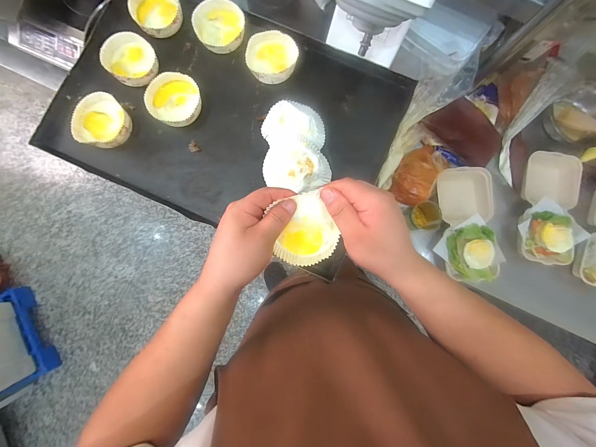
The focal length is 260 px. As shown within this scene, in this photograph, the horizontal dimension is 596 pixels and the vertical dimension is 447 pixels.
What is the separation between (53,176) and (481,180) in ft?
6.916

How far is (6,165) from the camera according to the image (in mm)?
1553

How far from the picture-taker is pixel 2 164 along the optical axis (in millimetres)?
1542

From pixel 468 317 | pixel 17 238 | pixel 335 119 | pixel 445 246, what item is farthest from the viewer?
pixel 17 238

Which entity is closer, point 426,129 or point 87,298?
point 426,129

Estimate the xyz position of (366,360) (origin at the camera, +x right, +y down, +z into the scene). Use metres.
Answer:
(0.068, 0.136, 0.255)

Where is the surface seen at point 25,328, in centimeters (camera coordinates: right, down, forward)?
(-143.4, 55.3, 134.5)

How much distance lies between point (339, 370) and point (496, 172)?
2.590 feet

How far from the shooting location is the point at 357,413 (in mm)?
212

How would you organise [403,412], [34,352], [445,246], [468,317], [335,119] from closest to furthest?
1. [403,412]
2. [468,317]
3. [335,119]
4. [445,246]
5. [34,352]

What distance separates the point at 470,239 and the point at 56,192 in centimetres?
208.0

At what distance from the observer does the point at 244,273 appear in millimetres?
281

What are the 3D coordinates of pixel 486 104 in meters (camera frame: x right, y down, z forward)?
(0.564, -0.357, 0.765)

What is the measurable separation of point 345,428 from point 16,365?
182.9 cm

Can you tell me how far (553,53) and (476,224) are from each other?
57.9 cm

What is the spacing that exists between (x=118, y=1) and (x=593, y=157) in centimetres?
127.8

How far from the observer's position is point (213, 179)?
0.472 meters

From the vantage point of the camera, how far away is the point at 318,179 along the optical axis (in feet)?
1.479

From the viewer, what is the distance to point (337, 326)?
0.987 ft

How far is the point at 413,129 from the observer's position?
70.7 cm

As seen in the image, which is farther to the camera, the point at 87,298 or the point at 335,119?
the point at 87,298

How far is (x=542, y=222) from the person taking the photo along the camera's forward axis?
0.688 metres

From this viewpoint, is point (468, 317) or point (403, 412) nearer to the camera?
point (403, 412)
